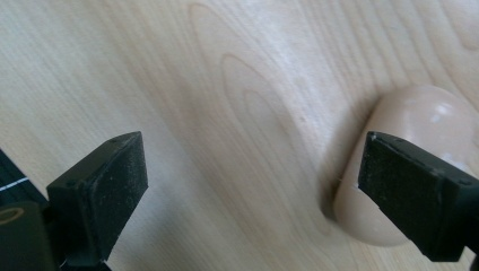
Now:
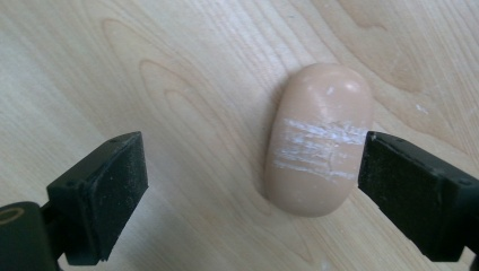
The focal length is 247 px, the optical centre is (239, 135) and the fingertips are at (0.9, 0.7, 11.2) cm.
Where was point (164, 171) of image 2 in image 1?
[228, 176]
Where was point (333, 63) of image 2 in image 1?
[427, 85]
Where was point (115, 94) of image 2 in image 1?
[190, 87]
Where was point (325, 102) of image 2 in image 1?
[415, 125]
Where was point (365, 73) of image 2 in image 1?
[456, 99]
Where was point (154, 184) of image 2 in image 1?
[215, 189]
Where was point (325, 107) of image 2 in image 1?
[414, 131]
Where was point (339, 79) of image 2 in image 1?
[432, 102]
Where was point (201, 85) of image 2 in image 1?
[284, 90]
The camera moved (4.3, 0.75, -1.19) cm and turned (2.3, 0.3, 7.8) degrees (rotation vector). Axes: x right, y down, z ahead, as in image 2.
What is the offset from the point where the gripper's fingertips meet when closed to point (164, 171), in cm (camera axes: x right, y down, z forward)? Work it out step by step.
Same point in image 1: (228, 176)
Lens distortion: small
Corrected for the turn = (228, 176) rotated by (-2.3, -0.3, -7.8) degrees = (233, 187)
Disparity in x = 233 - 164 = 69 px
Pixels from centre = 233 - 239 = -6 px
Depth = (focal length * move right - pixels from centre * move ahead) / disparity = (247 * 4.3 - (-6) * (-1.19)) / 69 = (1062.1 - 7.14) / 69 = 1054.96 / 69 = 15.3 cm
Right of the camera = (x - centre x) * depth / focal length = (164 - 239) * 15.3 / 247 = -4.6 cm
Down from the camera = (y - centre y) * depth / focal length = (171 - 135) * 15.3 / 247 = 2.2 cm
From the fingertips = (right, down, depth) - fingertips = (-4.6, 2.2, 15.3) - (0.9, 0.7, 11.2) = (-5.5, 1.5, 4.1) cm
Between the fingers? no
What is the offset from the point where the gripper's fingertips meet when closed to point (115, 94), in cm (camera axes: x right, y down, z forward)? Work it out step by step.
Same point in image 1: (190, 87)
Lens distortion: small
Corrected for the turn = (190, 87) rotated by (-2.3, -0.3, -7.8) degrees = (184, 104)
Disparity in x = 184 - 115 = 69 px
Pixels from centre = 184 - 239 = -55 px
Depth = (focal length * move right - pixels from centre * move ahead) / disparity = (247 * 4.3 - (-55) * (-1.19)) / 69 = (1062.1 - 65.45) / 69 = 996.65 / 69 = 14.4 cm
Right of the camera = (x - centre x) * depth / focal length = (115 - 239) * 14.4 / 247 = -7.2 cm
Down from the camera = (y - centre y) * depth / focal length = (94 - 135) * 14.4 / 247 = -2.4 cm
From the fingertips = (right, down, depth) - fingertips = (-7.2, -2.4, 14.4) - (0.9, 0.7, 11.2) = (-8.1, -3.1, 3.2) cm
Between the fingers? no
